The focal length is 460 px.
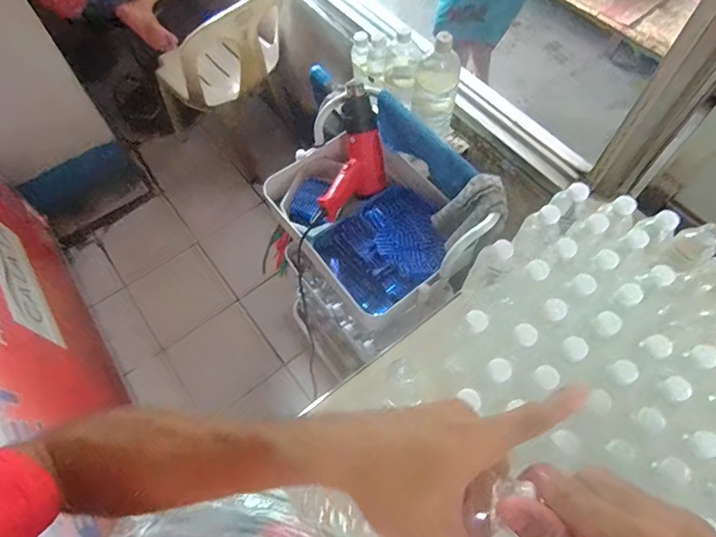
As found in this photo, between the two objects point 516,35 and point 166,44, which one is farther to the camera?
point 516,35

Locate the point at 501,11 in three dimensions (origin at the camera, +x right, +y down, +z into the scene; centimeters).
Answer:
(53.3, -95.0, 171.8)

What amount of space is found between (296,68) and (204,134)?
49.0 centimetres

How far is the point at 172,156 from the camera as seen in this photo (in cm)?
188.6

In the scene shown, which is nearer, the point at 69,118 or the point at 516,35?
the point at 69,118

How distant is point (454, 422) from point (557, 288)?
18.15 inches

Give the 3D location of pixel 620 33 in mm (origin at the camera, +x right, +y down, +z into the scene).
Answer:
(1314, -1177, 2323)

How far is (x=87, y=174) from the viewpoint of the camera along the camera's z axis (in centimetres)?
174.8

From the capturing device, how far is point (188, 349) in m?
1.62

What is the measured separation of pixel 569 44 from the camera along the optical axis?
94.38 inches

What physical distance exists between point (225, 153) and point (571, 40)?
1.87m

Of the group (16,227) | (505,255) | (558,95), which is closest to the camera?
(505,255)

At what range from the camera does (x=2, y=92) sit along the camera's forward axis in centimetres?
143.4

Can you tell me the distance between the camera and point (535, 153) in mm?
1044

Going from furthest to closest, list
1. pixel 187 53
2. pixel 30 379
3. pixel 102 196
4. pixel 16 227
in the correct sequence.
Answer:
pixel 102 196 → pixel 16 227 → pixel 187 53 → pixel 30 379

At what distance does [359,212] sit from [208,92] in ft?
2.87

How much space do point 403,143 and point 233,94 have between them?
0.83 m

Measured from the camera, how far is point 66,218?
1.73 meters

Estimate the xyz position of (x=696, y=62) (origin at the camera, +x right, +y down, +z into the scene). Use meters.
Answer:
(0.464, -0.283, 0.636)

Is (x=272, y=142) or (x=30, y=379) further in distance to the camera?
(x=272, y=142)

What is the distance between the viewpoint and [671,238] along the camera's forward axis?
2.228 ft

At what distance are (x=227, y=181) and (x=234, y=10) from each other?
78.5 cm

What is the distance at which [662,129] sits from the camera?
74.4 cm
